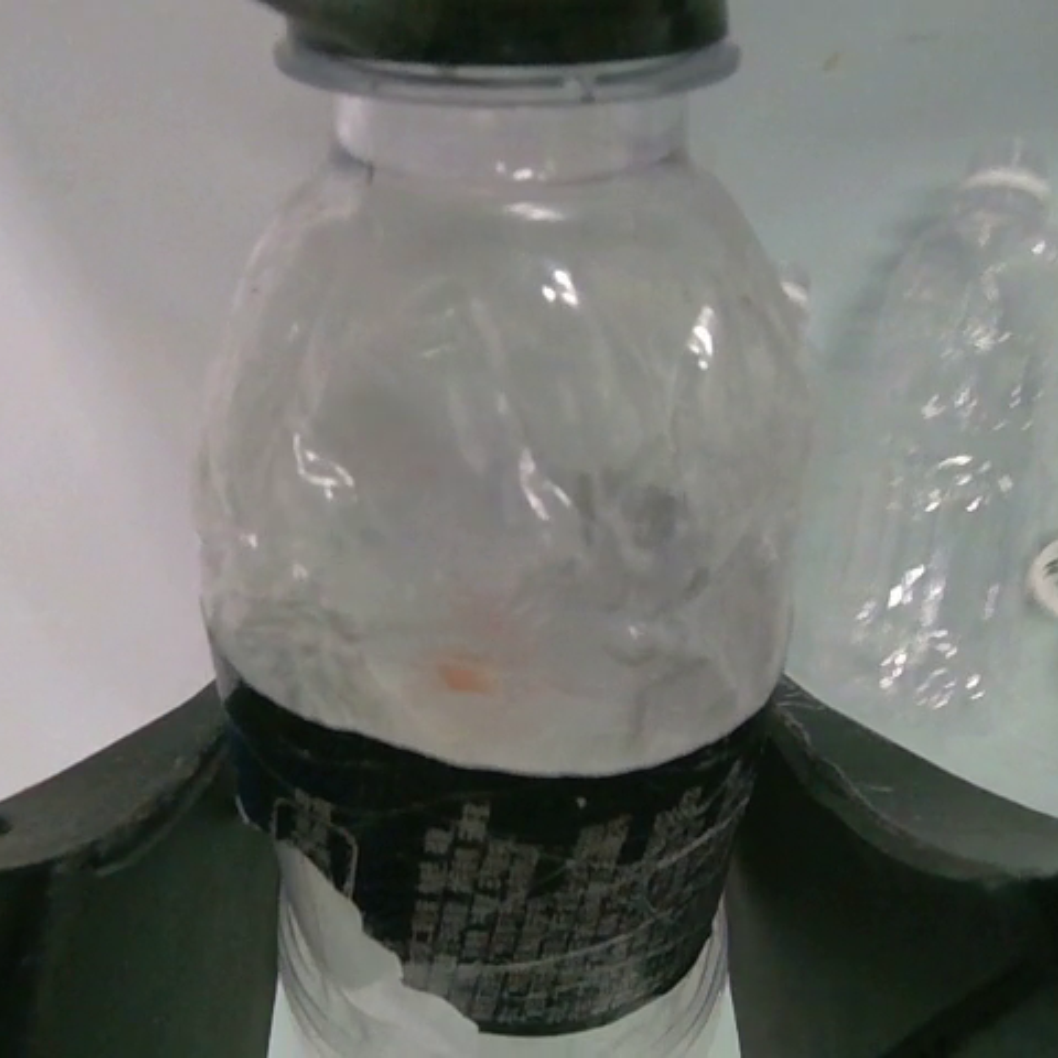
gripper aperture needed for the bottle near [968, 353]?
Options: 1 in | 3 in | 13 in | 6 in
3 in
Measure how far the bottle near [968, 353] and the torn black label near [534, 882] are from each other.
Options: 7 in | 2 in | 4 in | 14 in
14 in
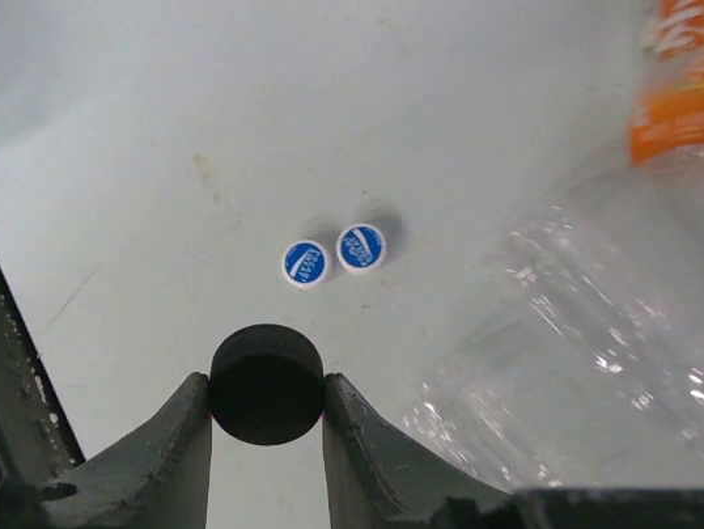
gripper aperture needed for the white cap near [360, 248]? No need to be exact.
1 in
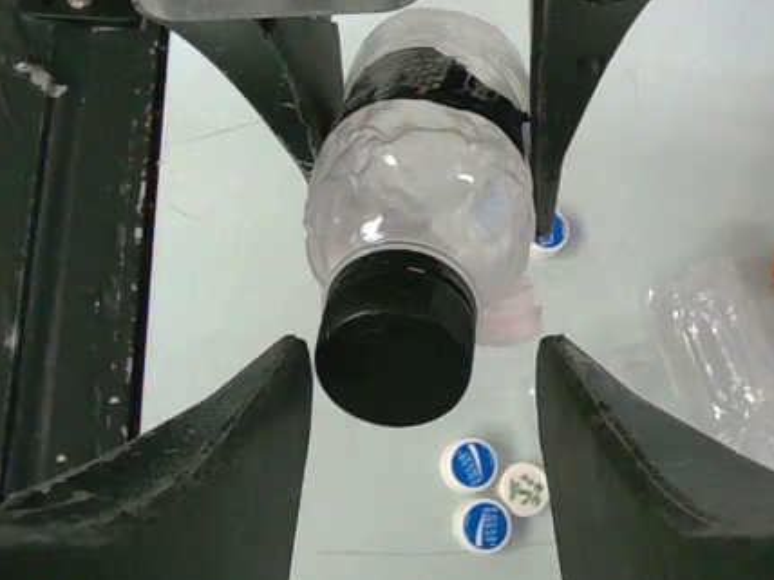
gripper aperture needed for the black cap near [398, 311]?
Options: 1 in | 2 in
1 in
